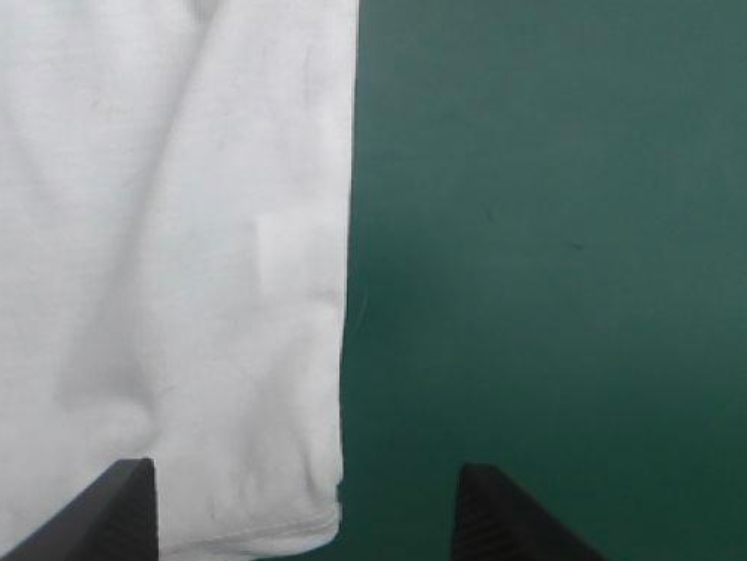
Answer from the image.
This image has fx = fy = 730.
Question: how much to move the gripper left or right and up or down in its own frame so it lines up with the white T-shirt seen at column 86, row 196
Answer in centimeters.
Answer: left 5.4 centimeters, up 3.8 centimeters

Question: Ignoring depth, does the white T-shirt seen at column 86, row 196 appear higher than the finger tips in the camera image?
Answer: yes

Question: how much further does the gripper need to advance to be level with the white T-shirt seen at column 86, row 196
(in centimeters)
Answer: 7.8 centimeters

